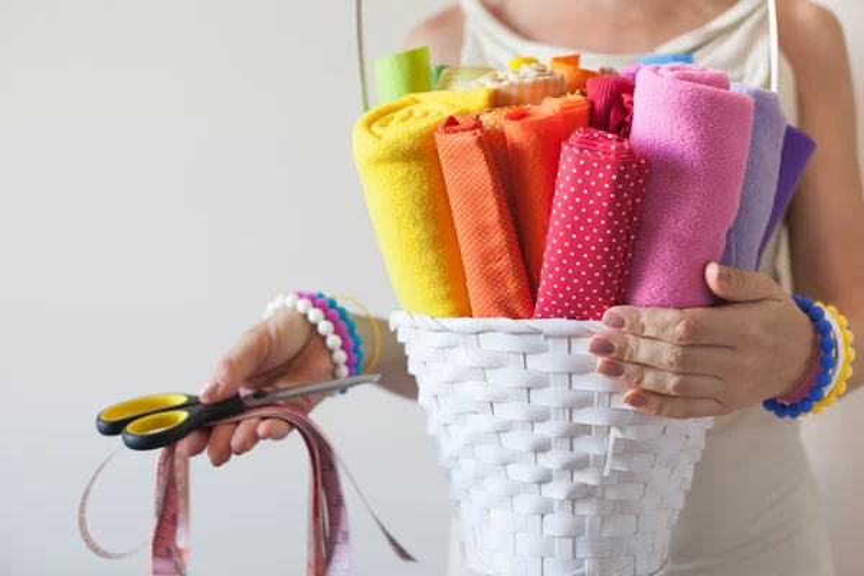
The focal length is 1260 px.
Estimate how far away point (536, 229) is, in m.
0.80
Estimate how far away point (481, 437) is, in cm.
80.0
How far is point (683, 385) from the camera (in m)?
0.77
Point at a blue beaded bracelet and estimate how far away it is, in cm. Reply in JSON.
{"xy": [824, 365], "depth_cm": 85.7}
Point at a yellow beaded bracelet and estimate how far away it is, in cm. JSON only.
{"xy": [846, 359], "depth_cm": 86.1}
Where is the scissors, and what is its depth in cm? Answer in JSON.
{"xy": [195, 415], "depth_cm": 86.5}
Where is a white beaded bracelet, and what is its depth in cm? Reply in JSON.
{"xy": [318, 326], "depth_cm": 98.3}
